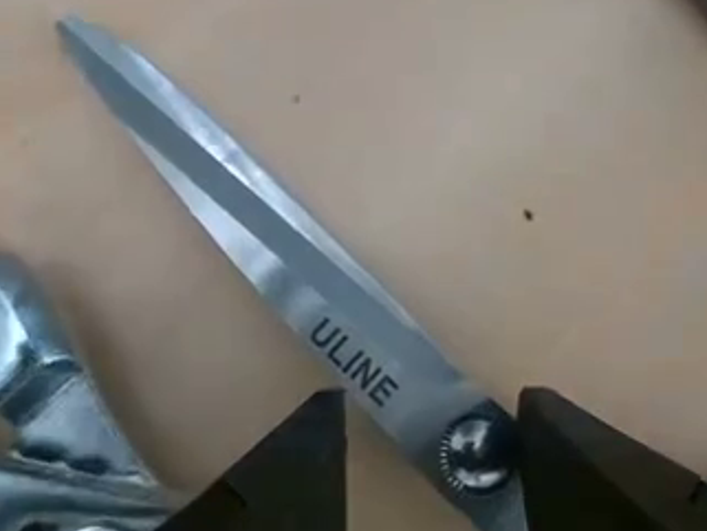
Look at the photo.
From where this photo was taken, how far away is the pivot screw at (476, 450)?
Relative to the camera, the pivot screw at (476, 450) sits at a depth of 10.8cm.
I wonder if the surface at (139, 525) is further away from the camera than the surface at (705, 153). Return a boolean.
false
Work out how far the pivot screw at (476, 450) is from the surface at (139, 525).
The distance separating the pivot screw at (476, 450) and the surface at (139, 525) is roughly 5.1cm.
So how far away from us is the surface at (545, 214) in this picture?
The surface at (545, 214) appears at a camera distance of 12.1cm.
